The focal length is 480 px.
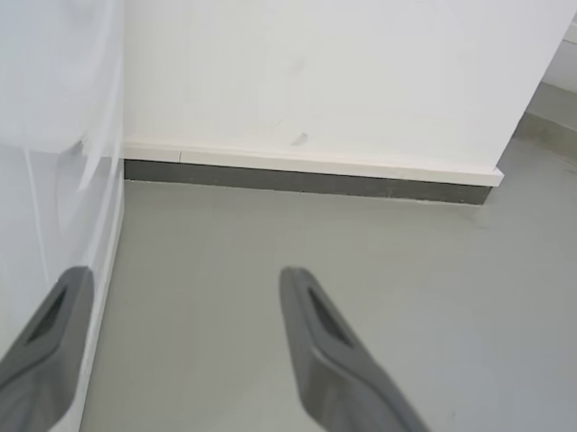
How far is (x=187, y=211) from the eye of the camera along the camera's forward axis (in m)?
0.83

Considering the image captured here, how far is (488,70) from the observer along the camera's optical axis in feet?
2.85

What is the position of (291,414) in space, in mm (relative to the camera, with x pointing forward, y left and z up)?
(548, -5, -230)

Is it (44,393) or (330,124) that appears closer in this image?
(44,393)

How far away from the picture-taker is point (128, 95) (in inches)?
31.06

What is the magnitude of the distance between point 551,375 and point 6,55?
723 millimetres

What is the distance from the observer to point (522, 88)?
2.933 ft

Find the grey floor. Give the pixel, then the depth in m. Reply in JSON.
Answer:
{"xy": [529, 345], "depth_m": 0.718}

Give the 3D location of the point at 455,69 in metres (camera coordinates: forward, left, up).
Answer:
(0.855, -0.260, 0.234)

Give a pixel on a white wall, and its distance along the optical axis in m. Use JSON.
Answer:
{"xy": [335, 37], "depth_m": 0.793}

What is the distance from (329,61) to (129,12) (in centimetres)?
32.5

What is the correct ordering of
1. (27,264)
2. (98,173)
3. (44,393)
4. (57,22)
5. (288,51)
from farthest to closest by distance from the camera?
(288,51)
(98,173)
(57,22)
(27,264)
(44,393)

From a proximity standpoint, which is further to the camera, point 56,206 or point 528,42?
point 528,42

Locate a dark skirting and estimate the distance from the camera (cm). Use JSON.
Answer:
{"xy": [296, 177], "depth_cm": 91.6}

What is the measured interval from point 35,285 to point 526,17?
83.5cm

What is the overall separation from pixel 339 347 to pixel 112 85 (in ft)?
1.88

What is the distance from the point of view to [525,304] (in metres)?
0.79

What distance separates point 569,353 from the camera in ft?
2.36

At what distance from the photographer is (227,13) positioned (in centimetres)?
74.5

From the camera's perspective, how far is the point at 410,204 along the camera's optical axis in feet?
3.18
